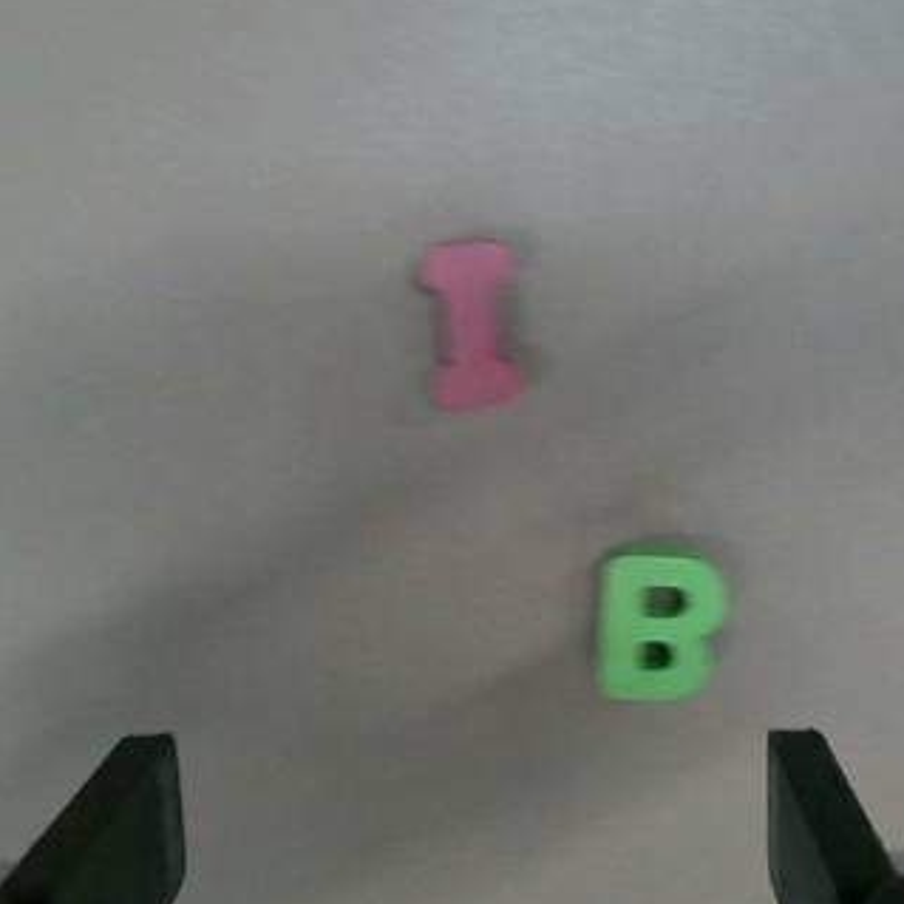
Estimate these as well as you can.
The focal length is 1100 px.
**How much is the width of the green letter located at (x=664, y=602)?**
0.024 m wide.

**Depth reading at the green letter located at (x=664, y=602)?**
About 0.230 m from the camera.

